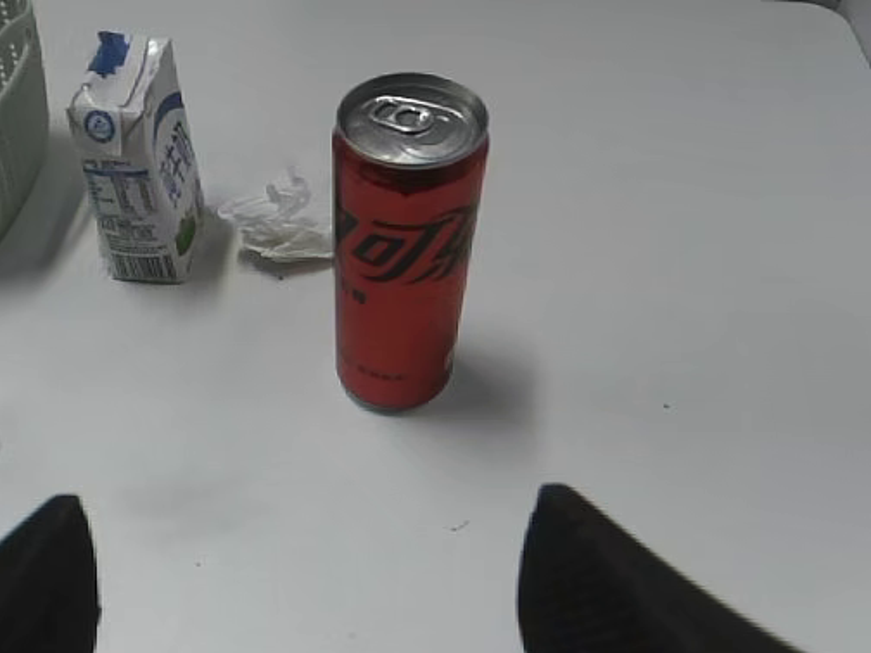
**Tell me how wide the cola is. Report lengths in metres. Leave out the unit.**
0.055

